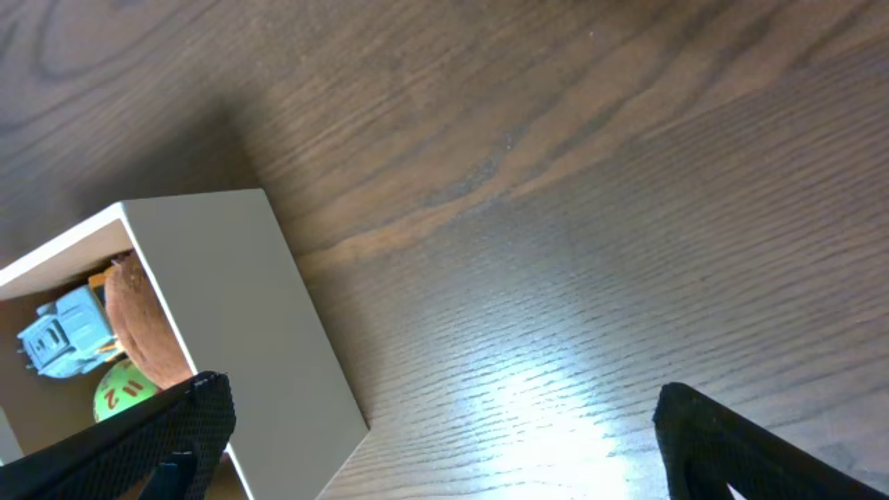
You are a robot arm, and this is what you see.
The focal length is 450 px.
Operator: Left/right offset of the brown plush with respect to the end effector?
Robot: 16.2 cm to the left.
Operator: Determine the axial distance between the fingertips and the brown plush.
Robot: 12.7 cm.
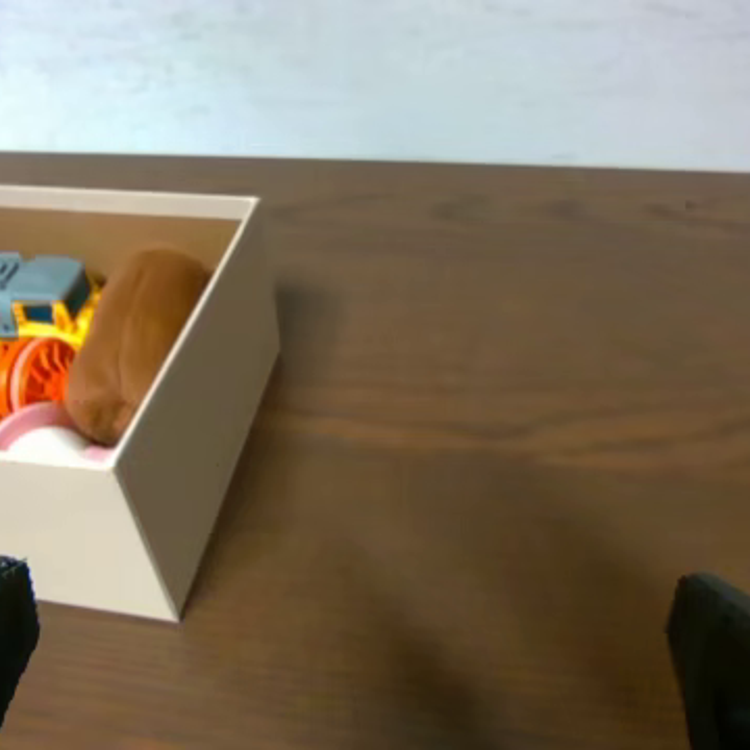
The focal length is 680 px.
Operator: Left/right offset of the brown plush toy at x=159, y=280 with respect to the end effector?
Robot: 9.0 cm to the left.
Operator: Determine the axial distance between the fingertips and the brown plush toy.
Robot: 23.8 cm.
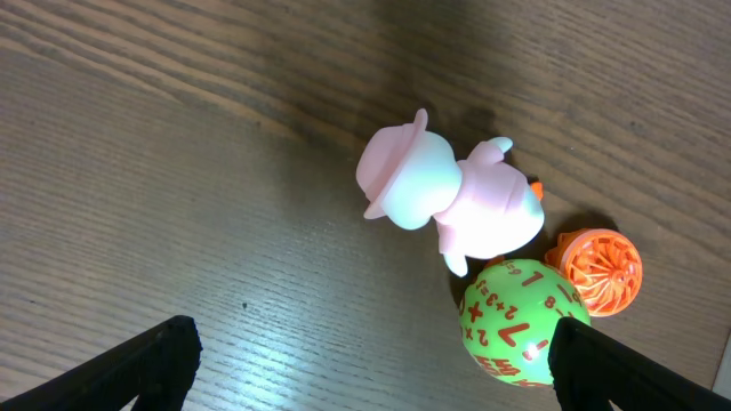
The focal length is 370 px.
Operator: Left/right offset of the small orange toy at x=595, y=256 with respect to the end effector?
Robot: 13.4 cm to the right.
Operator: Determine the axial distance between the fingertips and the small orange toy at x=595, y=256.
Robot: 11.1 cm.
